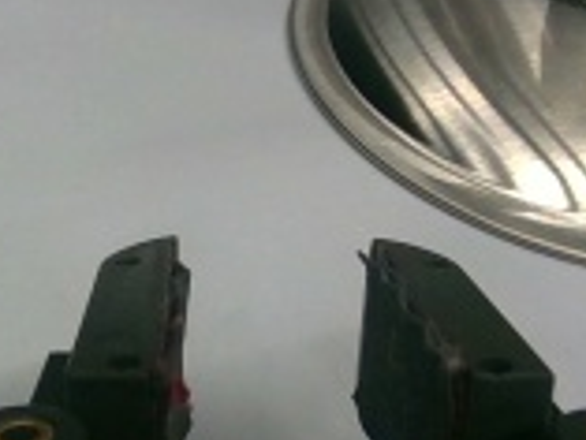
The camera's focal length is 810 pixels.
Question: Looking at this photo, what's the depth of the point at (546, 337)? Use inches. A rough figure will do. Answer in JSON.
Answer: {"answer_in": 6}

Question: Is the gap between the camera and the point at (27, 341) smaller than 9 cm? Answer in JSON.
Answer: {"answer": false}

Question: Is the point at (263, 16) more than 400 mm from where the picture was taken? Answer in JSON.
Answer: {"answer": false}

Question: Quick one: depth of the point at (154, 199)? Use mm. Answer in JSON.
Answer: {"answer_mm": 162}

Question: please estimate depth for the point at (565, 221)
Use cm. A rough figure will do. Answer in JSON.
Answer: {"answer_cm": 17}

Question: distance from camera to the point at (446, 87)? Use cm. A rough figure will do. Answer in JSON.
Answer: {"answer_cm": 19}

